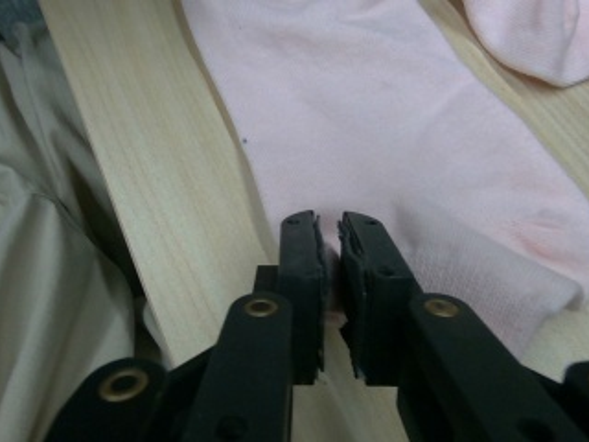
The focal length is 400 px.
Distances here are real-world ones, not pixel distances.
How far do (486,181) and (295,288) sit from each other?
78 mm

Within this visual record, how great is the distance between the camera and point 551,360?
0.333 ft

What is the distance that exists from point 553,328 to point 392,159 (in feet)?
0.213

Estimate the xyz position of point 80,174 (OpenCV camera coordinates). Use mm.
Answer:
(-108, -24, 201)

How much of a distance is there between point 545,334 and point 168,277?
0.346 feet

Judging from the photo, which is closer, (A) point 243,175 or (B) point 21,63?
(A) point 243,175

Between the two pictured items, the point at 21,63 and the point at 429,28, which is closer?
the point at 429,28

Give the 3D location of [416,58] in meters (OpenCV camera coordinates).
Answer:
(0.042, -0.056, 0.136)

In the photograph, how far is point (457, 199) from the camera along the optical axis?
0.117m

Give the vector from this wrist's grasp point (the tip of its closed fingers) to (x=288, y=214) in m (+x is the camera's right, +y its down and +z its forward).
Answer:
(-0.011, -0.008, 0.009)

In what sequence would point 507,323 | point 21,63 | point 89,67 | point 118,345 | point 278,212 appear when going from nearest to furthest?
point 507,323 < point 278,212 < point 89,67 < point 118,345 < point 21,63

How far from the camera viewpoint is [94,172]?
201 mm

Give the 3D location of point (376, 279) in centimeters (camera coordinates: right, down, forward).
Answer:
(1.5, 1.0, 7.1)

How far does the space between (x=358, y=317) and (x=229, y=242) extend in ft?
0.184

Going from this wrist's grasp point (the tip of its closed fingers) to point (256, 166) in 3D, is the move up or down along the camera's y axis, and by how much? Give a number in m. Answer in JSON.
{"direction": "up", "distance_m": 0.024}

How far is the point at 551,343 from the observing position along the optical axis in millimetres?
104

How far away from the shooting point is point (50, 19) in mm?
153

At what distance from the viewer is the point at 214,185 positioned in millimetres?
128

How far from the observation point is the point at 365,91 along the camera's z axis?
0.436 ft

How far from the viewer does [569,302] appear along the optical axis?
0.109 metres

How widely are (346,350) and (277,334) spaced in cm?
5.0

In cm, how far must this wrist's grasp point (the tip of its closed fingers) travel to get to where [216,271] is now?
3.4

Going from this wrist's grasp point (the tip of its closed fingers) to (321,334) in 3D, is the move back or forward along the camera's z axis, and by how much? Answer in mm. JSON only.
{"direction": "back", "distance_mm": 36}

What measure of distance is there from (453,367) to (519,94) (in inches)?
4.49

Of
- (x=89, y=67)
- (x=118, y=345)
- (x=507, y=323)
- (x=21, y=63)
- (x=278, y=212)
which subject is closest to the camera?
(x=507, y=323)

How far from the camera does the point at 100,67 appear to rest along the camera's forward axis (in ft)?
0.475

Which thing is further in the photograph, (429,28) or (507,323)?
(429,28)
